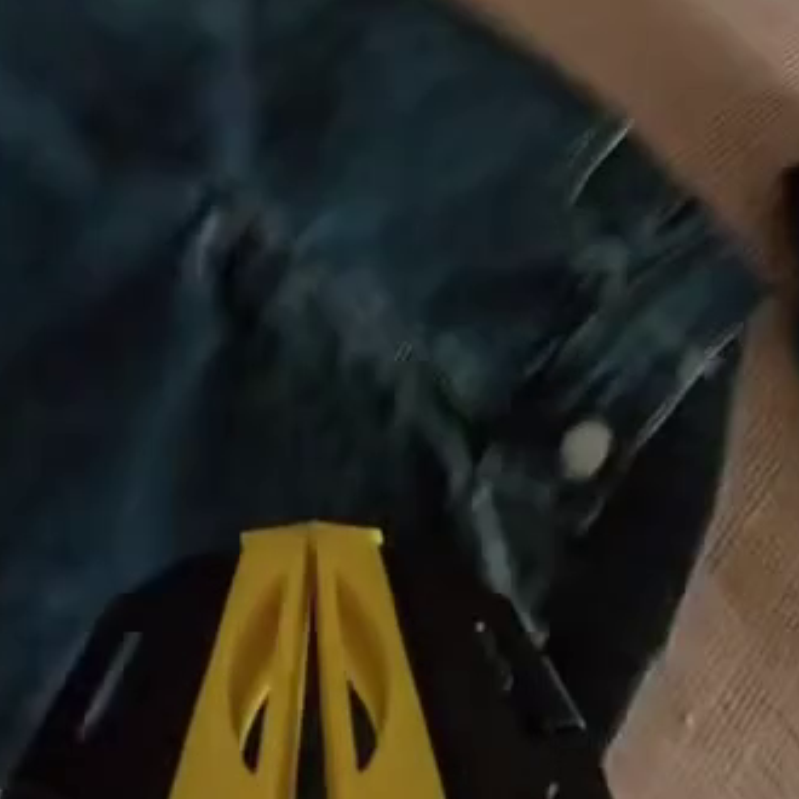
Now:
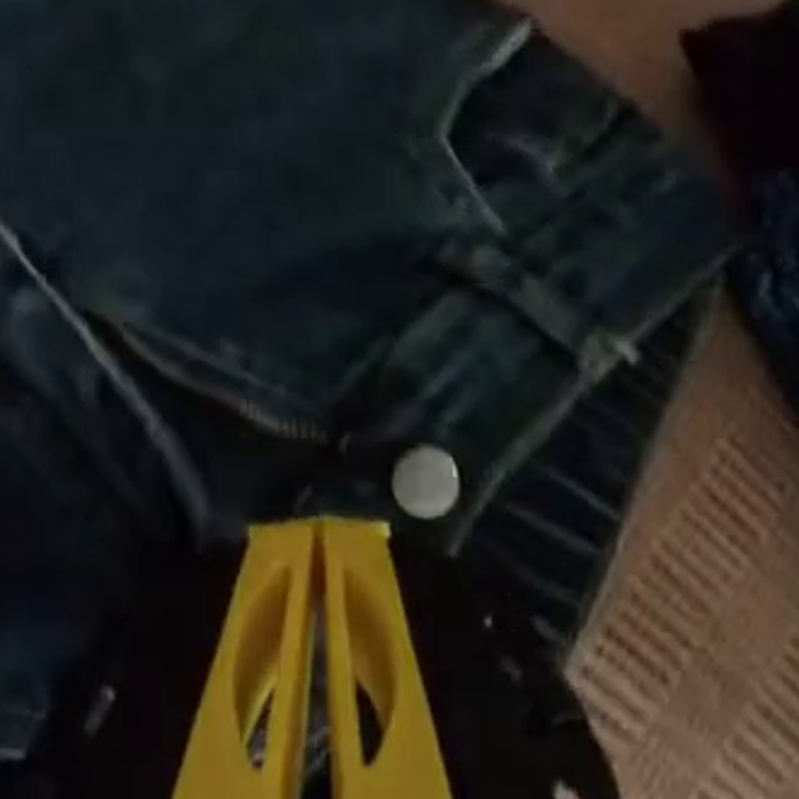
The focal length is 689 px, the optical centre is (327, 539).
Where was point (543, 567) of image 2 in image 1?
[685, 517]
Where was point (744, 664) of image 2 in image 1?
out of view
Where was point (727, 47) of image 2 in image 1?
out of view
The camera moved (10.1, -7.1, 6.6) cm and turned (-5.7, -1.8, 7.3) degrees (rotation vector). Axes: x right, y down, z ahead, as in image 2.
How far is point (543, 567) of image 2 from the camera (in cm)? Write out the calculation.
Match in image 1: (685, 517)
Lens distortion: too large to triangulate
Estimated depth ≈ 22.4 cm
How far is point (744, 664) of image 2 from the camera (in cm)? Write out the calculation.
Match in image 1: out of view, so can't triangulate
Estimated depth ≈ 24.8 cm
